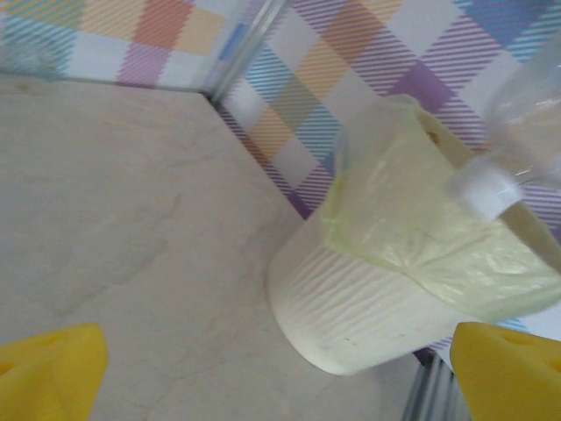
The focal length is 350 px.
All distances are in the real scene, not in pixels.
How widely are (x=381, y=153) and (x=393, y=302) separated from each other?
15.7cm

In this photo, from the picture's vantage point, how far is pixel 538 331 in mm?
565

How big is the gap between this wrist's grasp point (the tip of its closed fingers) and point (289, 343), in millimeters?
397

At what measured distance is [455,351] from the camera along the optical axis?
0.092 meters

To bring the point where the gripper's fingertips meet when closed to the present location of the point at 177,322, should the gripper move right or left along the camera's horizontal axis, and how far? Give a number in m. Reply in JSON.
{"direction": "left", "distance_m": 0.111}

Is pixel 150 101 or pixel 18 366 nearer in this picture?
pixel 18 366

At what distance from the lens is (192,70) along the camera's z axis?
71.0cm

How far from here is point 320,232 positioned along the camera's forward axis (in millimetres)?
406

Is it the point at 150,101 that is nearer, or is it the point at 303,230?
the point at 303,230

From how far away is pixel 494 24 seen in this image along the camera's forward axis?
52.4 centimetres

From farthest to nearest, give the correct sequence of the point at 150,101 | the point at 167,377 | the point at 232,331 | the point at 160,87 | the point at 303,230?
the point at 160,87 → the point at 150,101 → the point at 303,230 → the point at 232,331 → the point at 167,377

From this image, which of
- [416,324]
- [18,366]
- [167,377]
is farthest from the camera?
[416,324]

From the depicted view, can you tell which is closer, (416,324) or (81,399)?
(81,399)

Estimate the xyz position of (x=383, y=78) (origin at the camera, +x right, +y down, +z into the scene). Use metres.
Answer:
(0.197, -0.243, 0.625)

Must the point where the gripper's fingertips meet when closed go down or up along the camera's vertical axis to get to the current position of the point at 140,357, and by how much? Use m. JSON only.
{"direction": "down", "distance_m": 0.109}

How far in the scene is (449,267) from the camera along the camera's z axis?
319mm

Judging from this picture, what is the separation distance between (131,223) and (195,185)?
0.144m

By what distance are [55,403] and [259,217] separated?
533 mm

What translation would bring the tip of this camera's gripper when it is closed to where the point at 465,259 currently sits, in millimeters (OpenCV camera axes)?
(171, 8, 215)

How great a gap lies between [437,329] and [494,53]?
44.0 centimetres

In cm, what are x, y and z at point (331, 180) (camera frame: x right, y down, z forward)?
(11.8, -6.6, 72.0)

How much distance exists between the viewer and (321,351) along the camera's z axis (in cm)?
44.3

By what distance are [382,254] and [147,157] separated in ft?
1.228

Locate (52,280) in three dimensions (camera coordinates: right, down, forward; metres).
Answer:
(-0.218, 0.067, 0.332)

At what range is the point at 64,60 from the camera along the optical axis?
508 millimetres

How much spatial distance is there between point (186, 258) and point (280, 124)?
0.418 m

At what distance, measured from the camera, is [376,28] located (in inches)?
24.14
